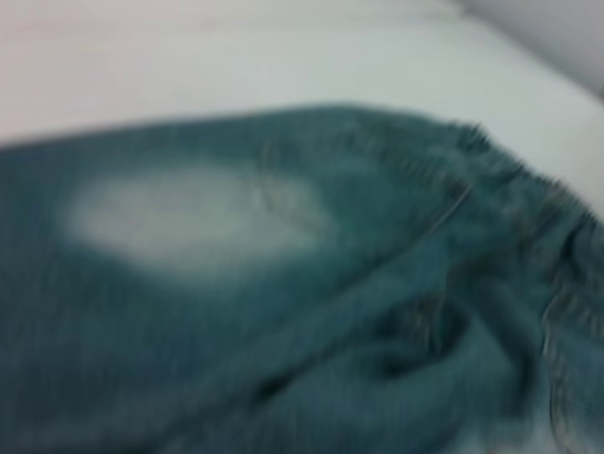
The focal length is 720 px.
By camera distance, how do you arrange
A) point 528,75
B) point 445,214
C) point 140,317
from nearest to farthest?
point 140,317
point 445,214
point 528,75

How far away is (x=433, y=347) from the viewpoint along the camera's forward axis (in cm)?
35.4

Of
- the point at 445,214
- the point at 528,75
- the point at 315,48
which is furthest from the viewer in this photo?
the point at 528,75

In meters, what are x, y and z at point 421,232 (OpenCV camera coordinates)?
(0.072, 0.003, 0.431)

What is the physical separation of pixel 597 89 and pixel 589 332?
22.52 inches

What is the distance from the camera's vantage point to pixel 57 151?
384 mm

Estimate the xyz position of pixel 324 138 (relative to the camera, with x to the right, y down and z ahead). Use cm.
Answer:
(1.5, -6.0, 49.1)

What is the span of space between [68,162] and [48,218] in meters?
0.047

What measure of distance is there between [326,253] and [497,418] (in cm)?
12.5

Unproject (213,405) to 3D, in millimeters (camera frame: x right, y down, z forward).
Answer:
(-34, 69, 280)

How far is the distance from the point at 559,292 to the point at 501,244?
0.148ft

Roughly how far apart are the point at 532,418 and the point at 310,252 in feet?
0.466

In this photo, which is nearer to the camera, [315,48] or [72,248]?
[72,248]

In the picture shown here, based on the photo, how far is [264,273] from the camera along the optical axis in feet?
1.223

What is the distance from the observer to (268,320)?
34.9cm

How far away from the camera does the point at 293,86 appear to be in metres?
0.566

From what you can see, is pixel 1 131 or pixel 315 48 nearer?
pixel 1 131

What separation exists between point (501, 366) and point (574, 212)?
0.187 m

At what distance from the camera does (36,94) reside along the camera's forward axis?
1.382 ft

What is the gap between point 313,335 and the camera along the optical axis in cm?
31.6

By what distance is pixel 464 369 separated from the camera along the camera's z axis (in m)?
0.345

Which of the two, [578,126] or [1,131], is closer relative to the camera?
[1,131]

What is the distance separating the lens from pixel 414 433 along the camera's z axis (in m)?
0.313
